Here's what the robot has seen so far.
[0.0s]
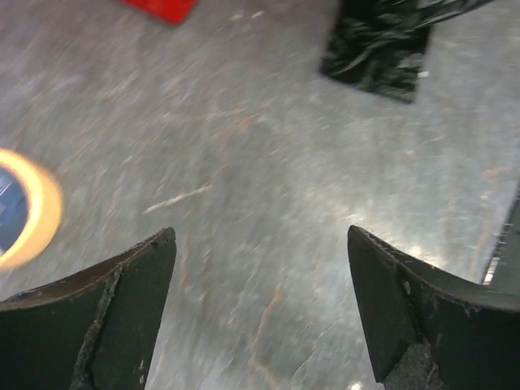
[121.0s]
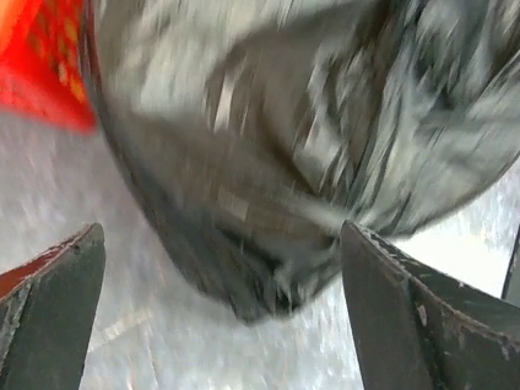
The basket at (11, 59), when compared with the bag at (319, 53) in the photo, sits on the left.
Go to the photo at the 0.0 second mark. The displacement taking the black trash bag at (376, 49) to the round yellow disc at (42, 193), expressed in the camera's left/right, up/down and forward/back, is 0.328 metres left, 0.167 metres down and 0.085 metres back.
